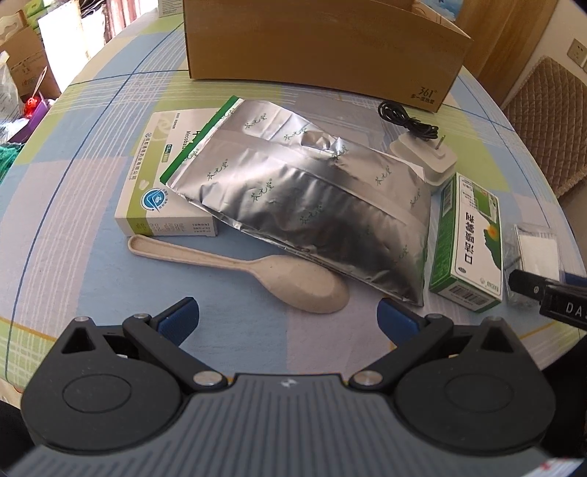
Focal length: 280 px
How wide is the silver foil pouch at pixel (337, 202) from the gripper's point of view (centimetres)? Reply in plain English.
For the silver foil pouch at pixel (337, 202), the width is 7.6 centimetres.

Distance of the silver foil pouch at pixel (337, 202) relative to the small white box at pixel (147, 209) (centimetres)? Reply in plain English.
The straight-line distance between the small white box at pixel (147, 209) and the silver foil pouch at pixel (337, 202) is 11.9 centimetres.

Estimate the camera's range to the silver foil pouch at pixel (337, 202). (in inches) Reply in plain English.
Looking through the camera, the silver foil pouch at pixel (337, 202) is about 6.1 inches away.

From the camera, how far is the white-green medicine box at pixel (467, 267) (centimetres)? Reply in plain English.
Seen from the camera, the white-green medicine box at pixel (467, 267) lies at a depth of 16.8 centimetres.

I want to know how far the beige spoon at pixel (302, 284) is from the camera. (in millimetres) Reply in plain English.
From the lens, the beige spoon at pixel (302, 284) is about 163 millimetres away.

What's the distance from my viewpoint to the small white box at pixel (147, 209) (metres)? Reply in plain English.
The depth of the small white box at pixel (147, 209) is 0.160 metres.

